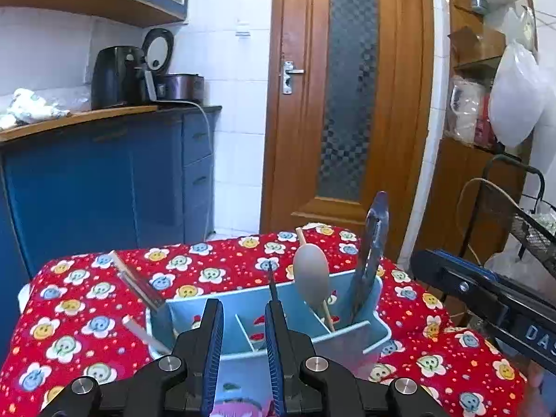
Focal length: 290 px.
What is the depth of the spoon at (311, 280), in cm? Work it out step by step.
Physical size ≈ 2.8 cm
Opposite edges: (295, 282), (330, 278)
Size in pixels = √((330 − 295)² + (282 − 278)²) = 35 px
Depth = focal length × physical size / size in pixels = 290 × 2.8 / 35 = 23.2 cm
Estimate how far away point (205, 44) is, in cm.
134.7
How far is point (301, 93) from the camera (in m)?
1.332
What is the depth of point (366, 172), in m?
1.437
